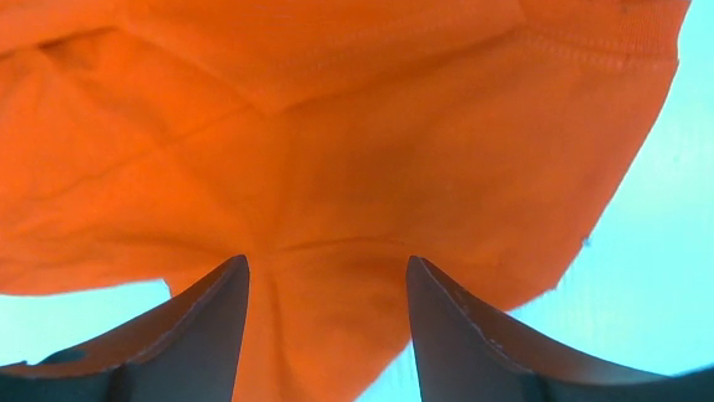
Operator: depth from camera for the orange cloth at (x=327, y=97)
No need to be exact. Tell me briefly.
Robot: Approximately 23 cm.
Operator: Are you pointing at the orange cloth closely enough that the miss is under 3 cm?
Robot: Yep
